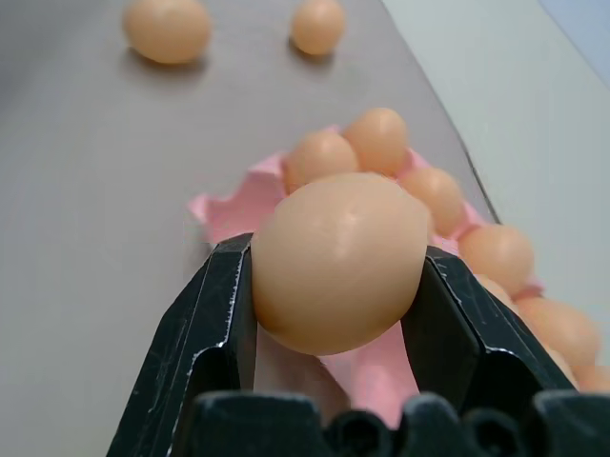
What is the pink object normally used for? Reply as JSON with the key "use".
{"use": "holding eggs, as it looks like an egg carton or tray"}
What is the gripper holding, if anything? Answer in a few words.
A pale orange egg-like object
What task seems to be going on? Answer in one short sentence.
The gripper seems to be moving egg-like objects to or from a pink holder.
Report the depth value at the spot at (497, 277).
19.7 cm.
